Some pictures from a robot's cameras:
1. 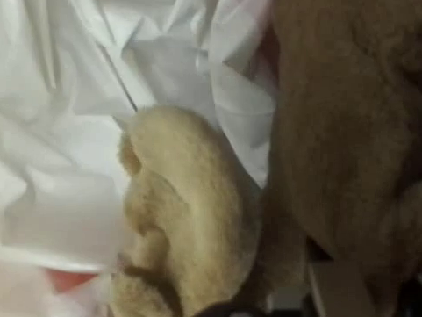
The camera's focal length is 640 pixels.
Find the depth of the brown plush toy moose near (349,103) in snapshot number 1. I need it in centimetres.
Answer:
The depth is 14.3 cm.
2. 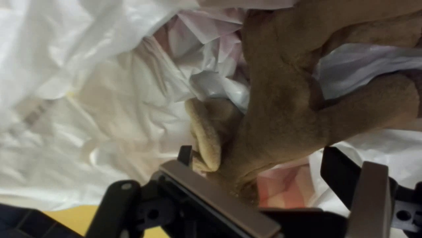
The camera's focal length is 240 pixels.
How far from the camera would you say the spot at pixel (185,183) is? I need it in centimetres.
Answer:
Somewhere near 10.5 cm.
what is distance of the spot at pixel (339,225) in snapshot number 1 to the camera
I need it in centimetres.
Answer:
It's about 14.6 cm away.
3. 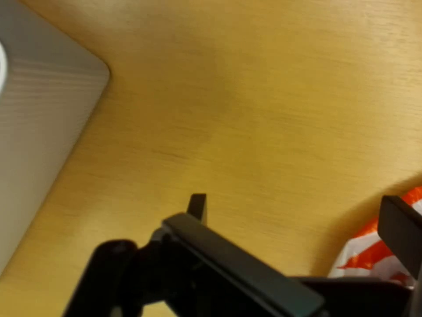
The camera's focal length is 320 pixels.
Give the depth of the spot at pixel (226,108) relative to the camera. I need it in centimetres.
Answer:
About 35.8 cm.
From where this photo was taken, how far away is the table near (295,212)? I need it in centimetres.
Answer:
The camera is 36.6 cm from the table near (295,212).
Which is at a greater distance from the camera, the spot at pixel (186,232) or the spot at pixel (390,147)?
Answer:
The spot at pixel (390,147) is more distant.
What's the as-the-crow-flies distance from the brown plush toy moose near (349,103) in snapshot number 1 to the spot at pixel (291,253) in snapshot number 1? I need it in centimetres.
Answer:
Close to 3.9 cm.
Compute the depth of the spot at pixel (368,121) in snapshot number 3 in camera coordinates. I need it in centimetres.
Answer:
The spot at pixel (368,121) in snapshot number 3 sits about 32.8 cm away.
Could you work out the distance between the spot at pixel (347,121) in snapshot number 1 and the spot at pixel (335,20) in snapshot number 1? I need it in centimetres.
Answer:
Estimated: 2.3 cm.
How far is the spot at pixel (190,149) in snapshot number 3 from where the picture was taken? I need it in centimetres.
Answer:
Depth: 37.8 cm.
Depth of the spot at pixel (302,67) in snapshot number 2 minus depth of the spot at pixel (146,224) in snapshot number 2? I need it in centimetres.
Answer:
3.3 cm behind.
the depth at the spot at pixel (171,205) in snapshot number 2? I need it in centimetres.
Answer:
11.0 cm or so.
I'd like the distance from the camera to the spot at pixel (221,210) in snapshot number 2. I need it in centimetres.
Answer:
Depth: 8.4 cm.
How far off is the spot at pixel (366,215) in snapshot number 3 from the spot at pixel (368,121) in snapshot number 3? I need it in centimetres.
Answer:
It comes to 10.5 cm.
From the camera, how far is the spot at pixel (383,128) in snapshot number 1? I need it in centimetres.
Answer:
I'd say 14.1 cm.
